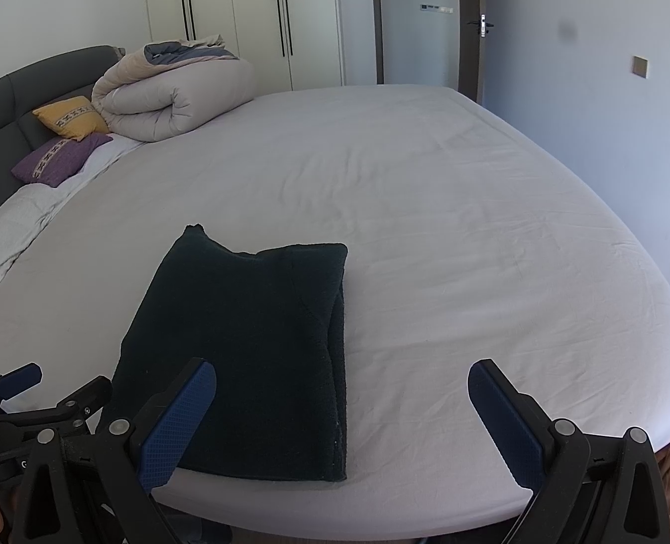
**What distance is pixel (125, 150) from the camera at (inches)?**
47.3 inches

**What distance is pixel (484, 200) from the camera at (inches)?**
20.2 inches

**What distance is pixel (190, 493) from the camera at (inches)?**
7.9 inches

